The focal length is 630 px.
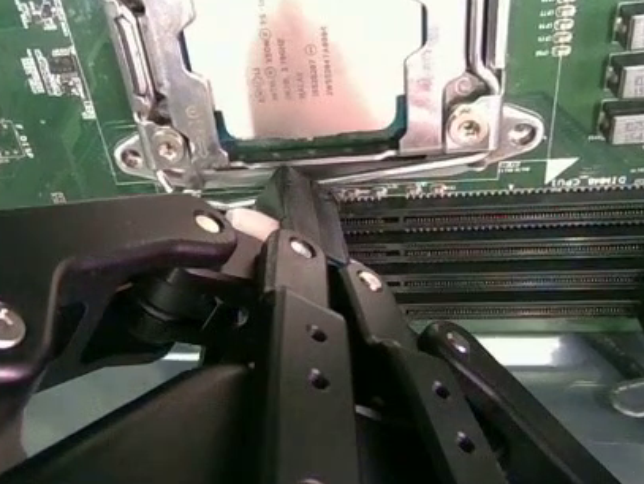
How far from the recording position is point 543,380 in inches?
7.05

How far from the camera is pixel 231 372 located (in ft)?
0.280

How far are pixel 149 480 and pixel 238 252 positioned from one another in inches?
2.14

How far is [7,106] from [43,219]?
0.086 meters

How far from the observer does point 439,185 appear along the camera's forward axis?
15.9 centimetres

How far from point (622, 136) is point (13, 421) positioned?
13.1 cm

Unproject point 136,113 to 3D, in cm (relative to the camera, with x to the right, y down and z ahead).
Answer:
(-4.5, -3.1, 14.6)

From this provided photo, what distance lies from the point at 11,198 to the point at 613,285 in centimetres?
16.5

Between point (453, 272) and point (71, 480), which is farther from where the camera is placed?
point (453, 272)

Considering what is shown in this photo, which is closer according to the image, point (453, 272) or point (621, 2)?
point (621, 2)

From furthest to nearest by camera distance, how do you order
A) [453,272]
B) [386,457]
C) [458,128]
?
[453,272], [458,128], [386,457]

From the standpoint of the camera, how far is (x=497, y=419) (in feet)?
0.350

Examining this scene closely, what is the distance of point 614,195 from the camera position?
6.17 inches

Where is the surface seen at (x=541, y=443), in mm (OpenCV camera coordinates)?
(34, 32, 102)

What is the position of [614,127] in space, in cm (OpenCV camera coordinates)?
(6.2, -2.4, 13.9)

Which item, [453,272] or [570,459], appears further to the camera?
[453,272]

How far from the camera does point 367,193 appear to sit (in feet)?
0.529

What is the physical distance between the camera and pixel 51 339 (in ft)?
0.223

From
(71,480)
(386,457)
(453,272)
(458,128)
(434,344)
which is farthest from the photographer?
(453,272)

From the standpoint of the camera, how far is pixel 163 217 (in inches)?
3.99

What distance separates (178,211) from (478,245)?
90mm

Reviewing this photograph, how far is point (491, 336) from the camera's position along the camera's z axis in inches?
7.36
